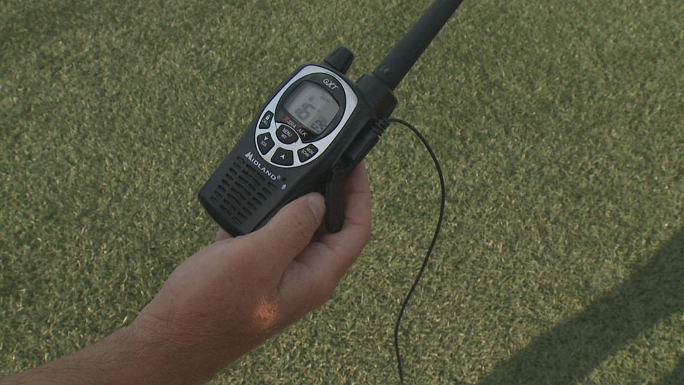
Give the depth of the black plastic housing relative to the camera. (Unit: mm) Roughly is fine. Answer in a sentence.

Its depth is about 451 millimeters.

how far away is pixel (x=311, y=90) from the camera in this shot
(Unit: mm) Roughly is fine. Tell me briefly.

About 465 millimeters.

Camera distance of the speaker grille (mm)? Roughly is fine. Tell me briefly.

Looks like 453 millimeters.

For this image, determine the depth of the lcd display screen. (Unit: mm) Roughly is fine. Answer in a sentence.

Its depth is about 462 millimeters.

